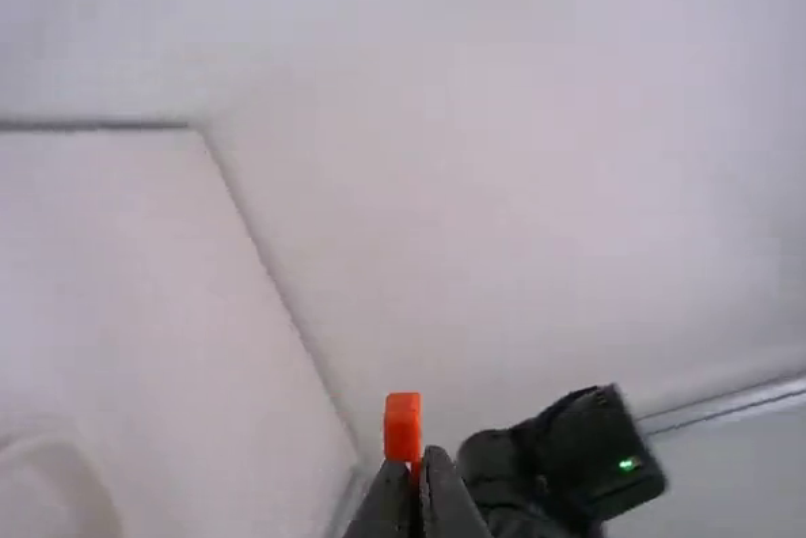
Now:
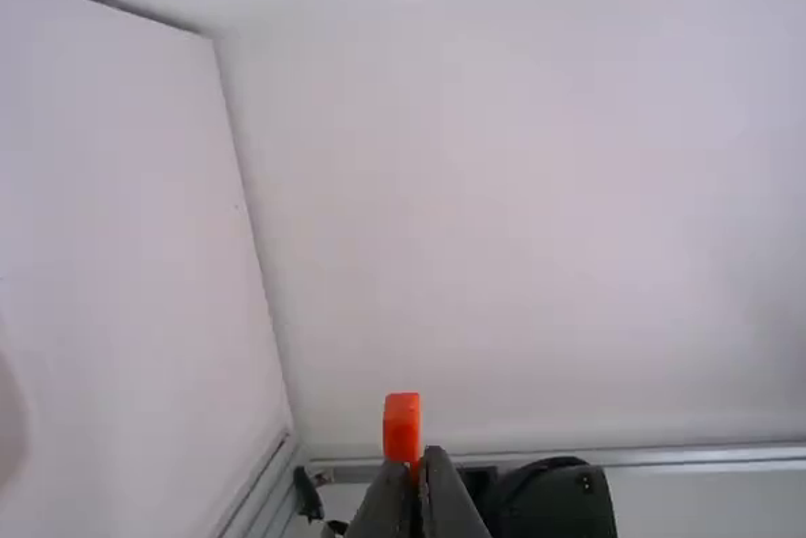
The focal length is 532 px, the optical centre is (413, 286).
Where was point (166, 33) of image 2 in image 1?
[159, 137]
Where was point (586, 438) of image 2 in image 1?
[643, 408]
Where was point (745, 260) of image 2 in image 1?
[750, 198]
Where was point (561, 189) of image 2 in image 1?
[551, 178]
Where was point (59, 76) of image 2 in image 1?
[78, 203]
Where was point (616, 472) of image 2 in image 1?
[681, 435]
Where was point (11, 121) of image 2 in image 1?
[48, 253]
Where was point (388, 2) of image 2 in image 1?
[347, 53]
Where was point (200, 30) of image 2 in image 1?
[187, 123]
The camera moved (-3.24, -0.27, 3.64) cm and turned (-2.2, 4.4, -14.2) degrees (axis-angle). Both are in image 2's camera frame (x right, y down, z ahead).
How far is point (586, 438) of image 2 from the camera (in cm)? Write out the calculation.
In image 1: (643, 408)
Lens distortion: small
Without the rotation = (643, 408) rotated by (2.2, -4.4, 14.2) degrees = (562, 430)
Shift in x = 562 - 586 = -24 px
Pixels from centre = 562 - 413 = 149 px
Depth = (focal length · move right - pixels from centre · move ahead) / shift = (532 · (-3.24) - 149 · 3.64) / (-24) = (-1723.68 - 542.36) / (-24) = -2266.04 / (-24) = 94.4 cm
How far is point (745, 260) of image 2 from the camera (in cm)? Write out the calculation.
In image 1: (750, 198)
Lens distortion: small
Without the rotation = (750, 198) rotated by (2.2, -4.4, 14.2) degrees = (710, 259)
Shift in x = 710 - 745 = -35 px
Pixels from centre = 710 - 413 = 297 px
Depth = (focal length · move right - pixels from centre · move ahead) / shift = (532 · (-3.24) - 297 · 3.64) / (-35) = (-1723.68 - 1081.08) / (-35) = -2804.76 / (-35) = 80.1 cm
